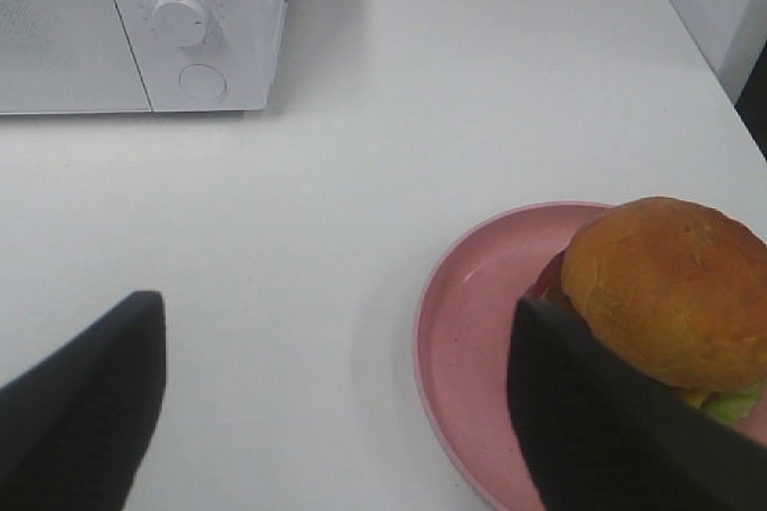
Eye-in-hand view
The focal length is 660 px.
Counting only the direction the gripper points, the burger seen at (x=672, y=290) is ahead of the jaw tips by 5.7 inches.
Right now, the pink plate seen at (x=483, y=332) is 10.9 inches from the gripper tips.
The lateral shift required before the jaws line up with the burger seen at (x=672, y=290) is 5.6 inches to the right.
